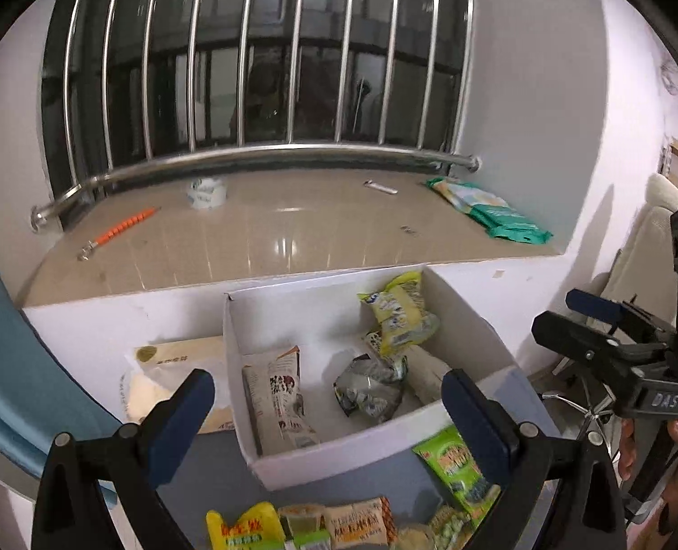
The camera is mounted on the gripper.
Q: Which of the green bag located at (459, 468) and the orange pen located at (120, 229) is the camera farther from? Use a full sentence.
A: Between the orange pen located at (120, 229) and the green bag located at (459, 468), the one that lies farther from the camera is the orange pen.
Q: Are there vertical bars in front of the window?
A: Yes, there are.
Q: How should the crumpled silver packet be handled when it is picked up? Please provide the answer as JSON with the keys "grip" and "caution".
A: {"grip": "gentle pinch", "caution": "Avoid squeezing hard, as the packet may tear or its contents may be crushed."}
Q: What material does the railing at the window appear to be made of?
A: The railing appears to be made of shiny metal.
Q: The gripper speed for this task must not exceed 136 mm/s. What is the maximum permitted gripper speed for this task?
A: The maximum permitted gripper speed is 136 mm/s.
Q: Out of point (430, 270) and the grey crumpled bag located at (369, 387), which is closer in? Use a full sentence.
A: Of point (430, 270) and the grey crumpled bag located at (369, 387), the shallower in depth is the grey crumpled bag located at (369, 387).
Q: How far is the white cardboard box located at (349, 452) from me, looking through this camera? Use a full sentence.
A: The white cardboard box located at (349, 452) lies at roughly 7.8 inches from the camera.
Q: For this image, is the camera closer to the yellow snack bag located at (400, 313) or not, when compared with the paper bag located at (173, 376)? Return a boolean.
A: False
